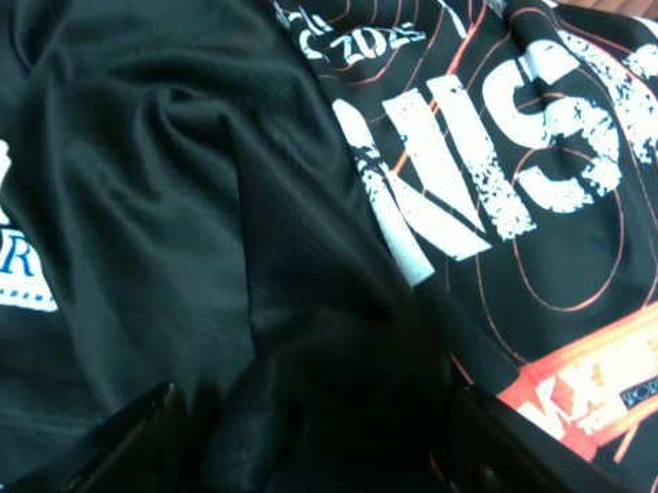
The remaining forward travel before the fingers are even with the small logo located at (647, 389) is 16 mm.
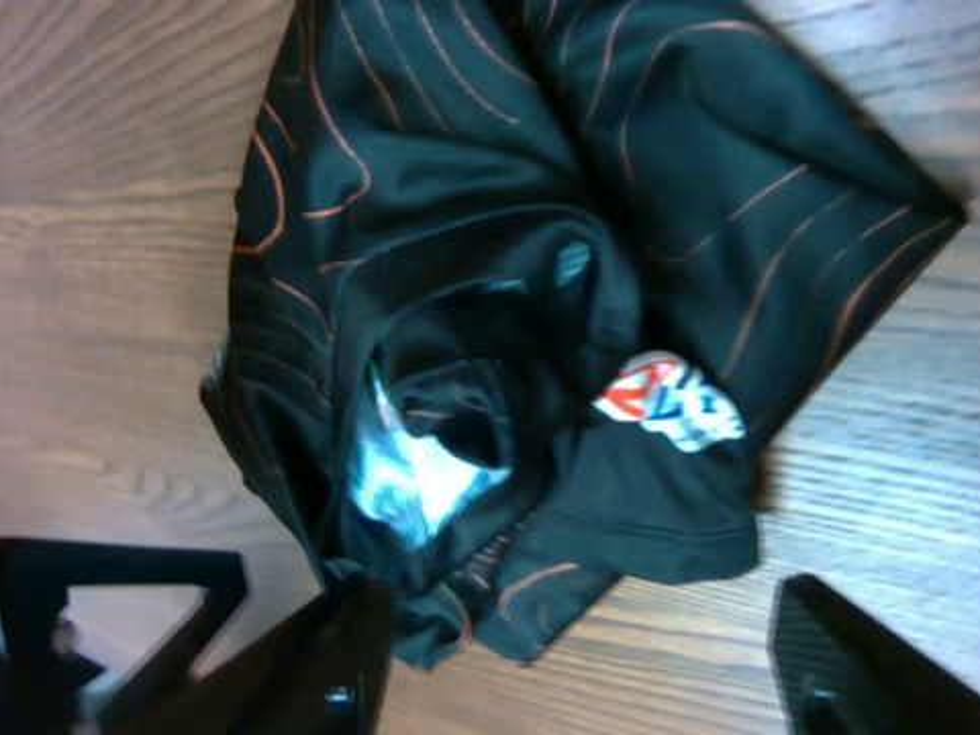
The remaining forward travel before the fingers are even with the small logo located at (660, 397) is 74 mm.
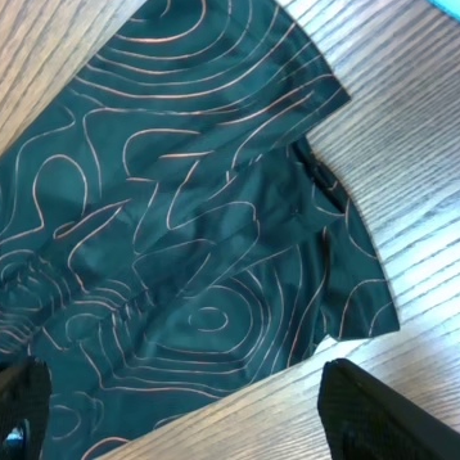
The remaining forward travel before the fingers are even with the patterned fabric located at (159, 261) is 182 mm.
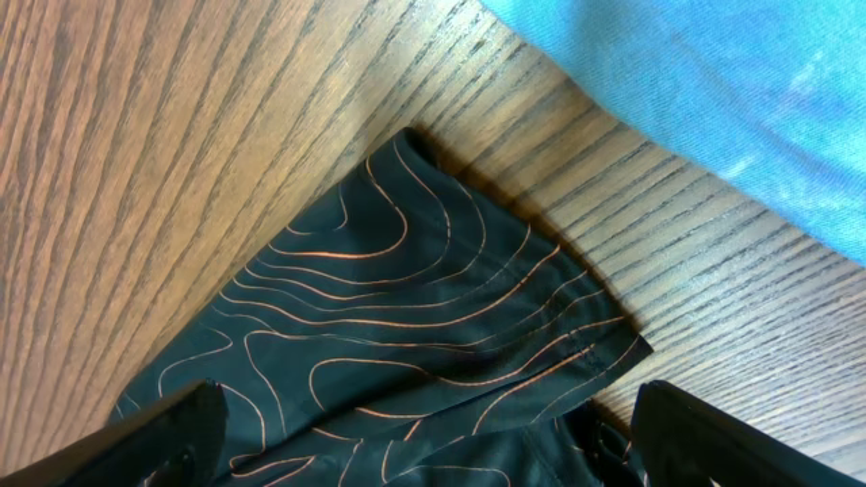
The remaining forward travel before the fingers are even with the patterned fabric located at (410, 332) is 65 mm.
